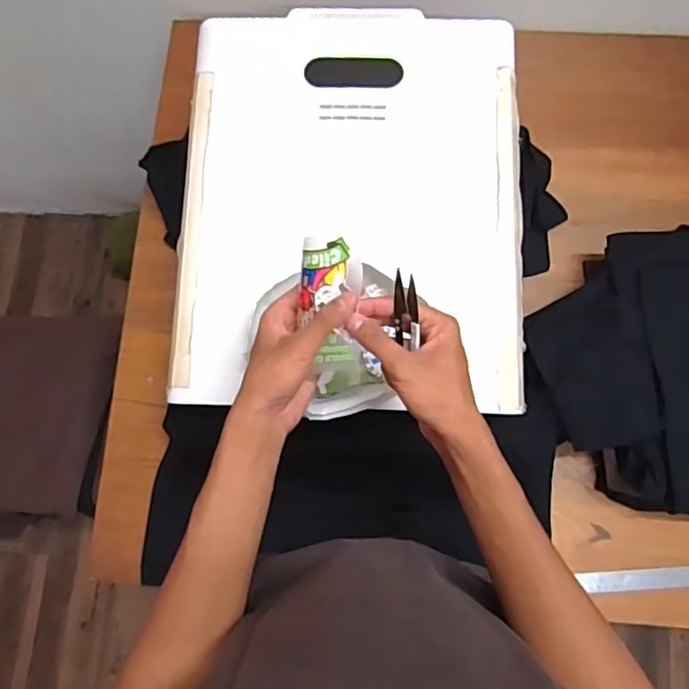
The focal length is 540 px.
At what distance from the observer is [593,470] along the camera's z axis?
29.29 inches

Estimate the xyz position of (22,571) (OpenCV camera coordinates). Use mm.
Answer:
(-863, 610, 1402)

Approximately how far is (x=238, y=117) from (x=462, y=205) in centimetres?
29.6

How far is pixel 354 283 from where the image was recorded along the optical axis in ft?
1.478

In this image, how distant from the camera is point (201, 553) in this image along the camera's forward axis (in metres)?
0.402

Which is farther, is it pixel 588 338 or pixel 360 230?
pixel 588 338

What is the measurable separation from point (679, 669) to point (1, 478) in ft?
5.401

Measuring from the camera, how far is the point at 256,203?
0.673 metres

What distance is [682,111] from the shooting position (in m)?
0.898

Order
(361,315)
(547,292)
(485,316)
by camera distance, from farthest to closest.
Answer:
(547,292), (485,316), (361,315)

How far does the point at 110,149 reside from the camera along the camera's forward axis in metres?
1.983

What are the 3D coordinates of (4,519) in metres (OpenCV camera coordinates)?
(-0.663, 0.343, 1.027)

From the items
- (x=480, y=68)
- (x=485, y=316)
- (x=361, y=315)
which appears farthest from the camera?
(x=480, y=68)

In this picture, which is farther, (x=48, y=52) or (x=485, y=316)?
(x=48, y=52)

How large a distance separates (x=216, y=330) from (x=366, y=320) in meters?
0.250

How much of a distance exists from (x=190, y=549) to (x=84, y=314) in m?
1.402

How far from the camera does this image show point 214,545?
1.332 ft

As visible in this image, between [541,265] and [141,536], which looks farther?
[541,265]

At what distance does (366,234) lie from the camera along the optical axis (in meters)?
0.669

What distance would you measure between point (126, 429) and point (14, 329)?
0.380 meters

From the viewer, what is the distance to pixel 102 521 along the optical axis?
2.381 feet

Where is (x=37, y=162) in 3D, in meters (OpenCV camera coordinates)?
(-1.061, -0.623, 1.895)

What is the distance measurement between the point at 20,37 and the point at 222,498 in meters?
1.900
